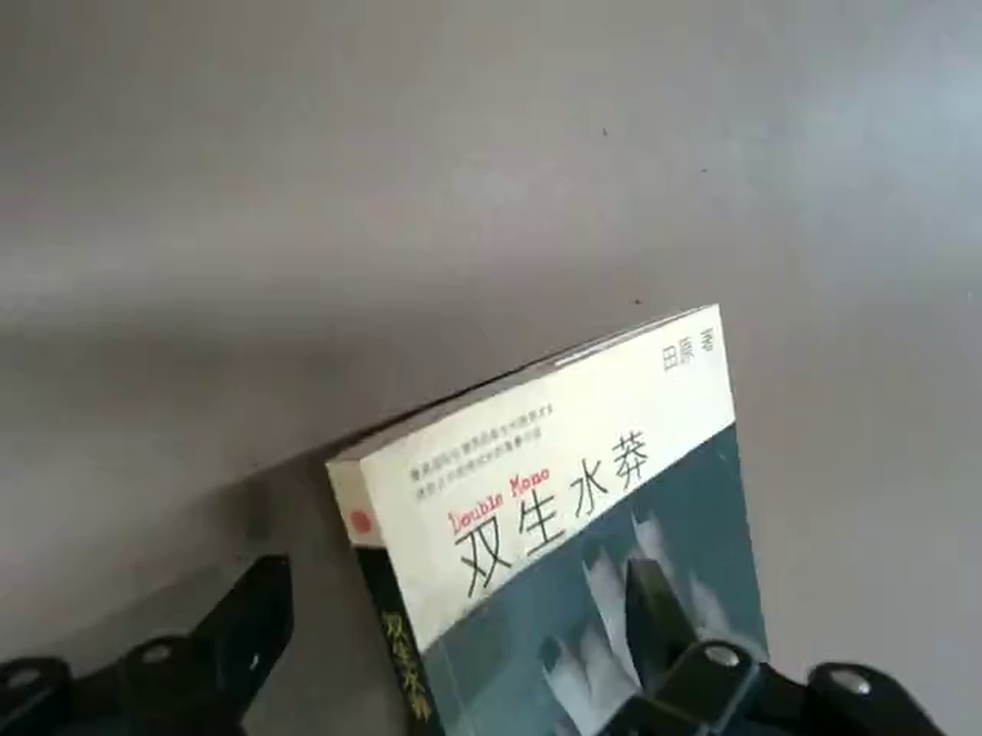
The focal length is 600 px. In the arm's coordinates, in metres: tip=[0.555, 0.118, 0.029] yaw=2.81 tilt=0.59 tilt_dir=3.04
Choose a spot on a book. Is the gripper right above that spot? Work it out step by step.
Book: at (499, 506)
Where the gripper would land: (462, 569)
Offset right in the image ≈ 0.012 m
Offset up in the image ≈ 0.016 m
Image right, in the arm's axes = (cos(yaw), sin(yaw)) = (cos(2.81), sin(2.81)) = (-0.946, 0.326)
Image up, in the arm's axes = (-sin(yaw), cos(yaw)) = (-0.326, -0.946)
Move = offset right × image right + offset up × image up = 0.012 × (-0.946, 0.326) + 0.016 × (-0.326, -0.946) = (-0.017, -0.011) m
Goal = tip + move = (0.555, 0.118) + (-0.017, -0.011) = (0.538, 0.107) m
Distance to move = √((-0.017)² + (-0.011)²) = 0.02025 m
Lined up (within 0.02 m)? 0.02025 ≥ 0.02, so no
